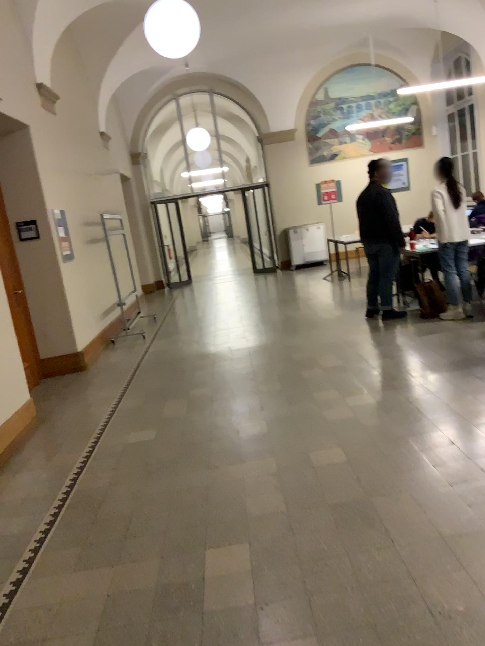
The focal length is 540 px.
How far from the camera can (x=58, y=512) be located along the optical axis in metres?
2.93

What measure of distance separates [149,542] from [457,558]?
1.35 meters

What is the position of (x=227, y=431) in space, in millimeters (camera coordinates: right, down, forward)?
(-96, 796, 3703)

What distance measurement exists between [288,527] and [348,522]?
0.91 feet

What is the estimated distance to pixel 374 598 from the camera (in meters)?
1.96

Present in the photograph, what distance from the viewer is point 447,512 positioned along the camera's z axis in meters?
2.40

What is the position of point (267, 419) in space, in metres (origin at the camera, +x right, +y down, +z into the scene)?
(0.19, 0.73, 3.82)

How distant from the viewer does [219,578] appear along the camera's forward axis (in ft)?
7.20

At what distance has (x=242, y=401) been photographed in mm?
4258

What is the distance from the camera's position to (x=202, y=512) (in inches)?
107

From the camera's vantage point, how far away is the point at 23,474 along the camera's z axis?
3.47m

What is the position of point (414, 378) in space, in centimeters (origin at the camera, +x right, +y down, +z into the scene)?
(135, 49, 420)

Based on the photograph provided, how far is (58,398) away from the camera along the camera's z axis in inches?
194

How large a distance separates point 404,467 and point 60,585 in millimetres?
1763

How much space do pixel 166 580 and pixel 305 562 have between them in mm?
580

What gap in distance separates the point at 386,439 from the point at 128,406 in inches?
87.8

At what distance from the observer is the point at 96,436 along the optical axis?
395cm
